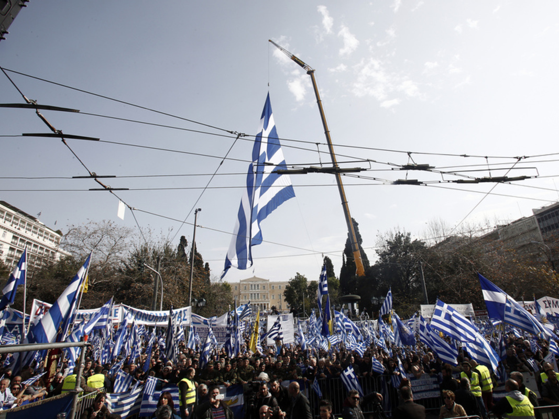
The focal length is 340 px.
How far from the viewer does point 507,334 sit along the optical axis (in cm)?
1832

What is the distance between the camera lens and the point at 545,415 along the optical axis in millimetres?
7158

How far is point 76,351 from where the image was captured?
34.9ft

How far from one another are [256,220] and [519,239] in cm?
7824

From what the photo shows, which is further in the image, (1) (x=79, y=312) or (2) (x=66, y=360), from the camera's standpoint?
(1) (x=79, y=312)

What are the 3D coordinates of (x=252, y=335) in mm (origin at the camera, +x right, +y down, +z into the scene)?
(-1253, 5904, 15808)

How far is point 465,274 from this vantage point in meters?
31.6

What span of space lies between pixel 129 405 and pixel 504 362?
1092 cm

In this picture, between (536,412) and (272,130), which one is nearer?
(536,412)

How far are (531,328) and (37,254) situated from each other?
41.0 meters

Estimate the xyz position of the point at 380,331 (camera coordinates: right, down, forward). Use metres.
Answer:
(5.50, 6.62, 18.07)

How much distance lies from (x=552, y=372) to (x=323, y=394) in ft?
17.5

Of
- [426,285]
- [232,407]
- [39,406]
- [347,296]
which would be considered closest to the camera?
[39,406]

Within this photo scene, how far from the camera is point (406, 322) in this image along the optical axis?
17.6m

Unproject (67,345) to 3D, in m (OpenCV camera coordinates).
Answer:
(-1.81, 1.17, 2.96)

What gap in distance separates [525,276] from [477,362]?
26457 mm

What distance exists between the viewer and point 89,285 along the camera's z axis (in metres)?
29.6

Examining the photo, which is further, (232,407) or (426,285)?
(426,285)

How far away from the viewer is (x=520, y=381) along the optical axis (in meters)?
6.08

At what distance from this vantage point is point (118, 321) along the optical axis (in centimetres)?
1445

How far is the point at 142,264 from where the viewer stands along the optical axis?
109 feet

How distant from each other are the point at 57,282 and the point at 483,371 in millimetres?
33543

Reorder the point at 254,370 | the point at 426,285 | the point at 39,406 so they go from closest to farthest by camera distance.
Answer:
the point at 39,406, the point at 254,370, the point at 426,285
